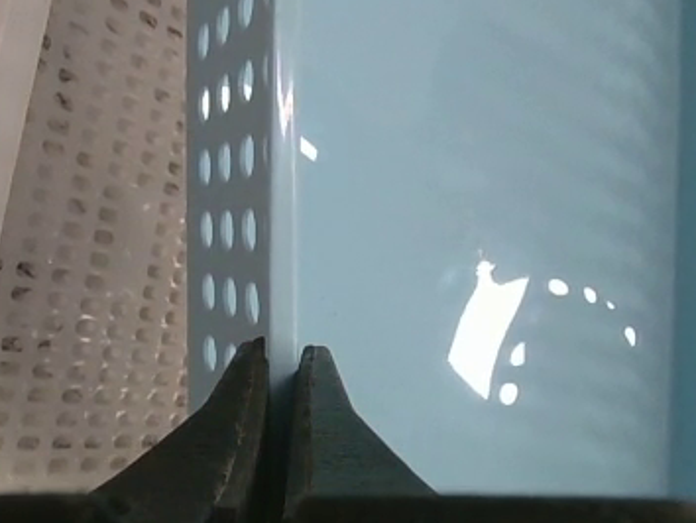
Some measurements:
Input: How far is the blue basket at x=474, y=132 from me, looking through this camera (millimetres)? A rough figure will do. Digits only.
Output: 247
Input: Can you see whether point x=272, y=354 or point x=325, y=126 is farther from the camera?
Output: point x=325, y=126
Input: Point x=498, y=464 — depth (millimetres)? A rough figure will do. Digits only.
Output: 254
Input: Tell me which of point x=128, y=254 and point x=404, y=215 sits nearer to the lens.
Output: point x=404, y=215
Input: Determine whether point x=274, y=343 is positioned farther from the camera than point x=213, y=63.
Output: No.
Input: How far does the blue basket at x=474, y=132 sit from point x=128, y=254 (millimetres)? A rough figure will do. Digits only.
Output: 169
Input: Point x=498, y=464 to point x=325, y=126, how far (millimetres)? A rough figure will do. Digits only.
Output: 123
